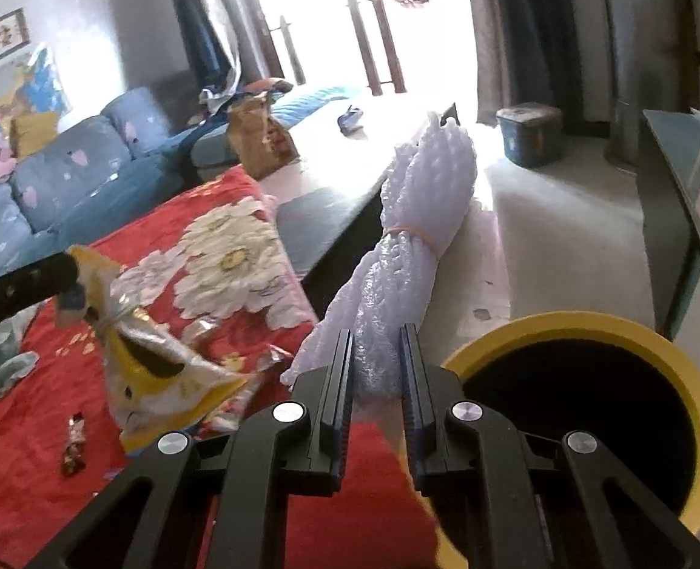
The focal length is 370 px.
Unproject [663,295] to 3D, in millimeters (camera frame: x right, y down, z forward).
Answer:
(721, 43, 641)

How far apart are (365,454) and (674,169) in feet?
2.783

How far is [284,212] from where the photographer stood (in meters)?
0.879

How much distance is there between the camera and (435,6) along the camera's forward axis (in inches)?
86.50

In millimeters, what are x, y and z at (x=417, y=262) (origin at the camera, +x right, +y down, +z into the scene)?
(26, -8, 144)

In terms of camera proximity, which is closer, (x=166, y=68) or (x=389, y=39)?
(x=389, y=39)

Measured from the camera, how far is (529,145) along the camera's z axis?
1489 mm

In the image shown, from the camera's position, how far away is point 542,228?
1.218m

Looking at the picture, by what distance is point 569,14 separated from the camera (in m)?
1.208

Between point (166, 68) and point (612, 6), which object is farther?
point (166, 68)

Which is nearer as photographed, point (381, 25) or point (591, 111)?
point (591, 111)

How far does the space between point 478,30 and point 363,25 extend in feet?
2.868

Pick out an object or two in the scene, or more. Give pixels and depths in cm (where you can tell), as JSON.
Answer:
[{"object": "yellow-rimmed bin", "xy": [603, 329], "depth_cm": 29.1}, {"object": "blue sofa", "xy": [51, 183]}, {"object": "dark glass side table", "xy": [669, 171]}, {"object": "small dark wrapper", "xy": [75, 438], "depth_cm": 27.5}]

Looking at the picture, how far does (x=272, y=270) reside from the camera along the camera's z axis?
15.89 inches

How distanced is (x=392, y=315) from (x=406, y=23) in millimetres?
2872

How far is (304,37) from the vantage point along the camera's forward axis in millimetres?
2323

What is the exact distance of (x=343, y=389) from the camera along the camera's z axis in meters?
0.091

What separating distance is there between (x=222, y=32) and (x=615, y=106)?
8.433 feet
